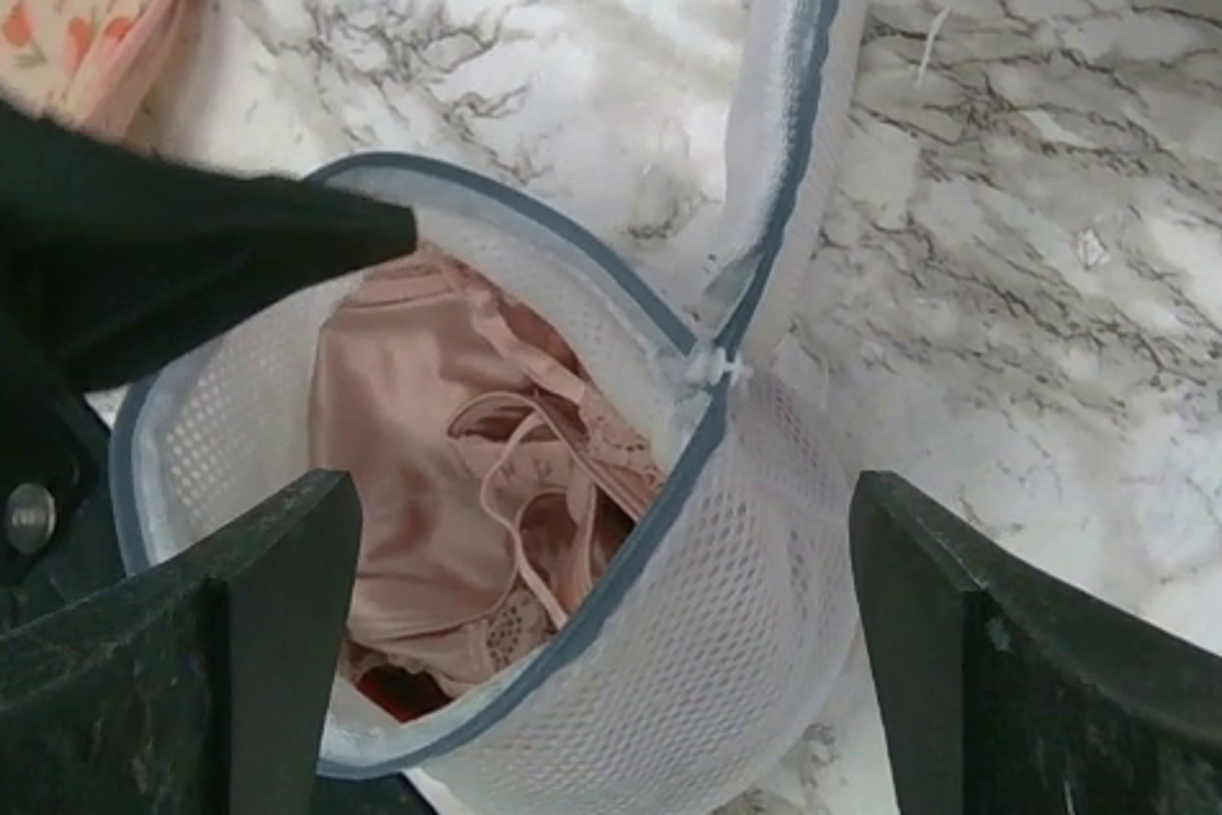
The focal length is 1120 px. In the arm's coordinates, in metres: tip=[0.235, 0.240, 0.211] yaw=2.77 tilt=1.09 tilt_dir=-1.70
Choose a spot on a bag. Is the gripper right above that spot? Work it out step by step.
Bag: at (652, 710)
Spot straight below the gripper: (903, 511)
Gap right in the picture ≈ -0.043 m
Gap up in the picture ≈ -0.047 m
Picture right, in the arm's axes = (cos(yaw), sin(yaw)) = (cos(2.77), sin(2.77)) = (-0.932, 0.363)
Picture up, in the arm's axes = (-sin(yaw), cos(yaw)) = (-0.363, -0.932)
Move = gap right × picture right + gap up × picture up = -0.043 × (-0.932, 0.363) + (-0.047) × (-0.363, -0.932) = (0.057, 0.028) m
Target = tip + move = (0.235, 0.240) + (0.057, 0.028) = (0.292, 0.268) m
Distance to move = √(0.057² + 0.028²) = 0.064 m
Lined up (within 0.02 m)? 0.064 ≥ 0.02, so no
